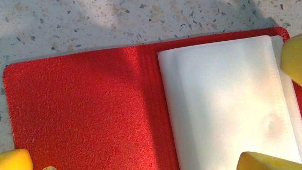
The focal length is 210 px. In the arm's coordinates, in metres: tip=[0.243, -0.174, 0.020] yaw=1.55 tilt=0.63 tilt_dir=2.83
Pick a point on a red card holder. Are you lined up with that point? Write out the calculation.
Red card holder: pixel (87, 119)
Spot straight below the gripper: (129, 158)
Error right in the image ~ -0.021 m
Error up in the image ~ 0.019 m
Image right, in the arm's axes = (cos(yaw), sin(yaw)) = (cos(1.55), sin(1.55)) = (0.021, 1.000)
Image up, in the arm's axes = (-sin(yaw), cos(yaw)) = (-1.000, 0.021)
Move = error right * image right + error up * image up = -0.021 * (0.021, 1.000) + 0.019 * (-1.000, 0.021) = (-0.019, -0.021) m
New position = tip + move = (0.243, -0.174) + (-0.019, -0.021) = (0.224, -0.195) m
Length of the move = sqrt((-0.019)**2 + (-0.021)**2) = 0.028 m
Lined up (within 0.02 m)? 0.028 >= 0.02, so no
